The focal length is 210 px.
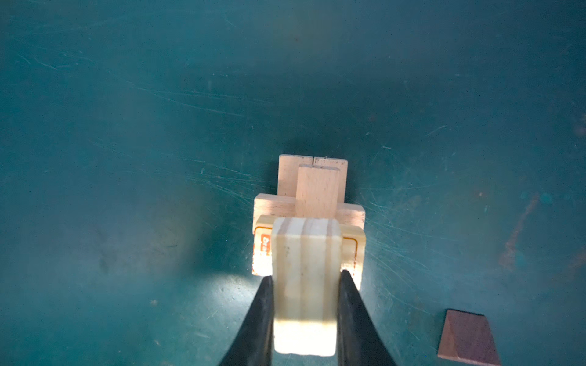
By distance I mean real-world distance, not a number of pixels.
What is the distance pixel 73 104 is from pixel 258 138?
16.6 centimetres

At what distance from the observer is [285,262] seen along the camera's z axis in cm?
8.1

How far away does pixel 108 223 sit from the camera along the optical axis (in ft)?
0.612

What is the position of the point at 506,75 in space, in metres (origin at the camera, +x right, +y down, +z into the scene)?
(0.147, -0.060, 0.141)

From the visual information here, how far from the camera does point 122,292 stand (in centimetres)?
19.4

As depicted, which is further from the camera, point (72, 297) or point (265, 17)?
point (72, 297)

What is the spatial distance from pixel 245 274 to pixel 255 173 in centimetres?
8.4

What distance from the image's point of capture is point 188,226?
0.179 metres

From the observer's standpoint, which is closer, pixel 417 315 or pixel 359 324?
pixel 359 324

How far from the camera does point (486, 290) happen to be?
6.26 inches

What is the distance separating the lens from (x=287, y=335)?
8.6 cm

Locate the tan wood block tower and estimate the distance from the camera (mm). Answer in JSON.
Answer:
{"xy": [312, 187], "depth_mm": 121}

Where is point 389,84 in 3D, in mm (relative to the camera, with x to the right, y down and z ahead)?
(69, -57, 150)

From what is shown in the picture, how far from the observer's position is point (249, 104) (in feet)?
0.530

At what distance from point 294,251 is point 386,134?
0.114m

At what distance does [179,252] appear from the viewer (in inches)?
7.19

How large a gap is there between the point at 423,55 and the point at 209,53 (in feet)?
0.521
